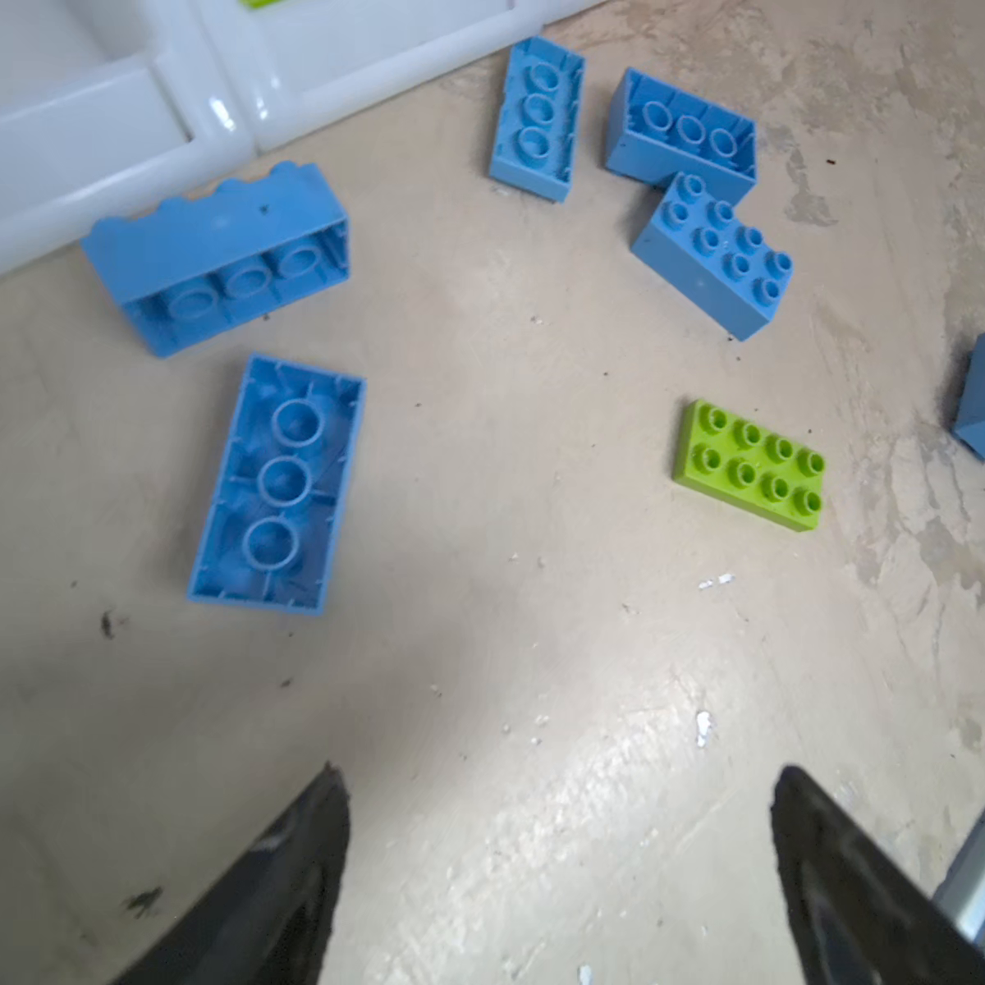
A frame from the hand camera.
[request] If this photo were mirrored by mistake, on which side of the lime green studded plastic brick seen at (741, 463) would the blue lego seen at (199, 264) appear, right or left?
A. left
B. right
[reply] B
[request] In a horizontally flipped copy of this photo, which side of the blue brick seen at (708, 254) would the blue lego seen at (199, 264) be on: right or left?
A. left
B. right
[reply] B
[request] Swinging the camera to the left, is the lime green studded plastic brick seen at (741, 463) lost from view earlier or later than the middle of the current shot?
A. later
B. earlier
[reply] B
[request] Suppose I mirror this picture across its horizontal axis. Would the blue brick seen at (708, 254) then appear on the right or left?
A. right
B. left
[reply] A
